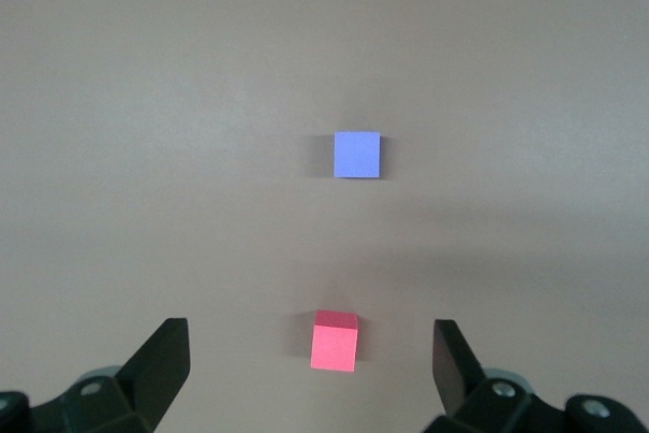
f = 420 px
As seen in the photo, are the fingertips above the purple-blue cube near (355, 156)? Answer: No.
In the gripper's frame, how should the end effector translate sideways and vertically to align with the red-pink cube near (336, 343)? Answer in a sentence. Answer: The sideways and vertical offset from the gripper's axis to the red-pink cube near (336, 343) is 9mm to the right and 188mm down.
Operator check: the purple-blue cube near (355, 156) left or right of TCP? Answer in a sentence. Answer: In the photo, the purple-blue cube near (355, 156) is found to the right of the gripper.
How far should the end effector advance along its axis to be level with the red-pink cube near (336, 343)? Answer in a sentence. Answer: To be level with the red-pink cube near (336, 343), the gripper must still advance 391mm.
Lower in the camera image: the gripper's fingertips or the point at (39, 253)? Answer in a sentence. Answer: The gripper's fingertips are lower in the camera image.
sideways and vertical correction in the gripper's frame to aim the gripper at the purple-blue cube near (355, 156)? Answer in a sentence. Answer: In the end effector's frame, pointing the fingers straight at the purple-blue cube near (355, 156) calls for a shift of 34mm to the right and 67mm up.
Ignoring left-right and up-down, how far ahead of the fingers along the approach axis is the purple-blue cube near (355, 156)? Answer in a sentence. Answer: Along where the gripper points, the separation between its tips and the purple-blue cube near (355, 156) is 399mm.
